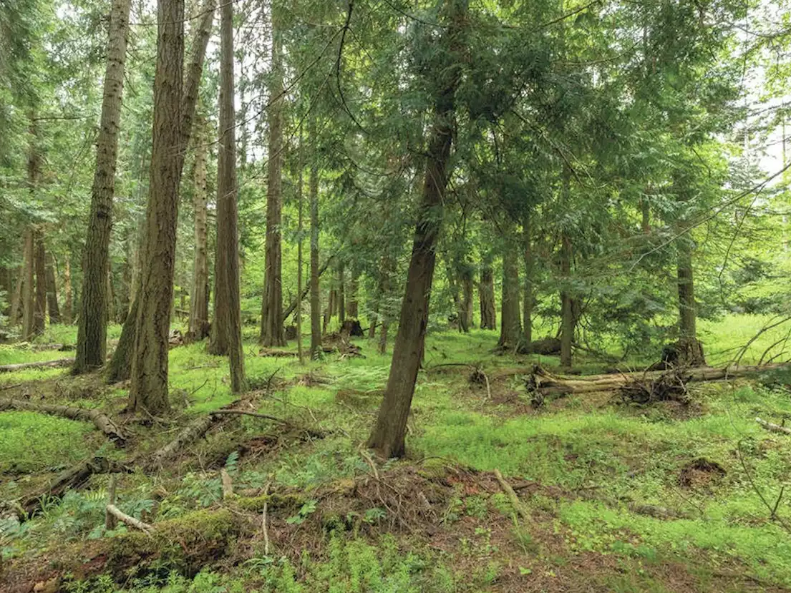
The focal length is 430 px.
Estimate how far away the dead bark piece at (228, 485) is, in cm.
411.3
